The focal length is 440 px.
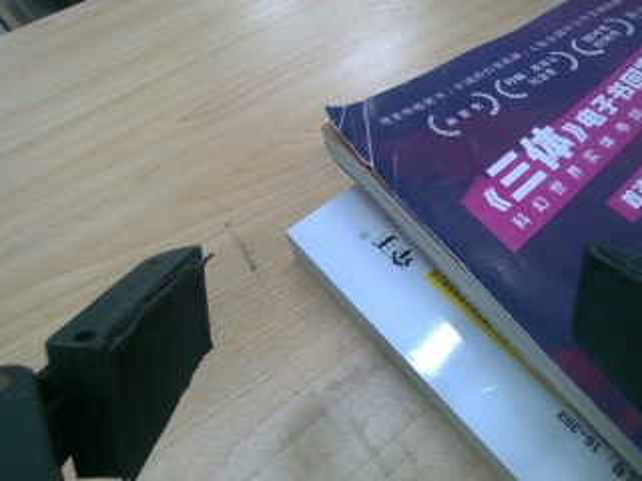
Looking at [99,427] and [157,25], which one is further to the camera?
[157,25]

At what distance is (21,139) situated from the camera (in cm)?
24.9

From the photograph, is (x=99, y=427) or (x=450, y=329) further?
(x=450, y=329)

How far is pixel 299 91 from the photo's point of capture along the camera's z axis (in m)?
0.235

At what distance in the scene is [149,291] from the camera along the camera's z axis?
76 mm

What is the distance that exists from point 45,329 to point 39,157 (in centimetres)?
10.8

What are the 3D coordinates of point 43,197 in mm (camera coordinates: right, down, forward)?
(-136, -21, 221)

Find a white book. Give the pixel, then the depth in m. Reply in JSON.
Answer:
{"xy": [422, 331], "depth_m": 0.133}

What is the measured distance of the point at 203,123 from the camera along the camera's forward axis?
0.233m

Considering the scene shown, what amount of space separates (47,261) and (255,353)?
109 millimetres

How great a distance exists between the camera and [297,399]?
0.145m

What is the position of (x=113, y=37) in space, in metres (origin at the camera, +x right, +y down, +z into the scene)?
(-0.138, -0.136, 0.298)

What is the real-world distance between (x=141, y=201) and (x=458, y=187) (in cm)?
14.6

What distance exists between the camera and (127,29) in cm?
30.1

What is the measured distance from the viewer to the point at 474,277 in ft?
0.396

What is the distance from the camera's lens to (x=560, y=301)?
11.5cm

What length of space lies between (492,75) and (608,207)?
0.237 feet

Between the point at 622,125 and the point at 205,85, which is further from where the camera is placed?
the point at 205,85
